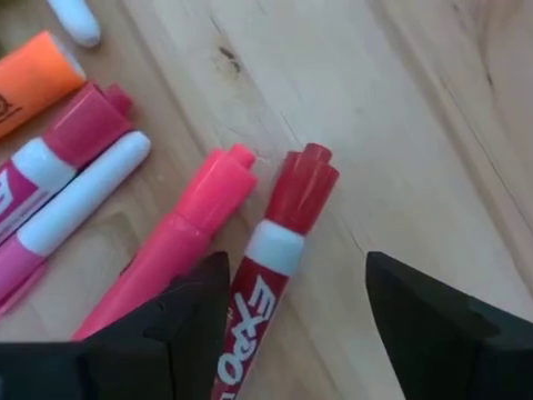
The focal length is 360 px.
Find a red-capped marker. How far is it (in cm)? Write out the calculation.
Position in the image: (308, 179)
Edges: (242, 261), (286, 281)
Span in the image = sqrt((286 - 242)^2 + (281 - 261)^2) = 48 px
Actual span: about 1.5 cm
Depth = focal length * actual span / span in the image = 360 * 1.5 / 48 = 11.2 cm
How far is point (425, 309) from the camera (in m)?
0.07
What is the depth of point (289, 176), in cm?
11.2
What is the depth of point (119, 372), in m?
0.04
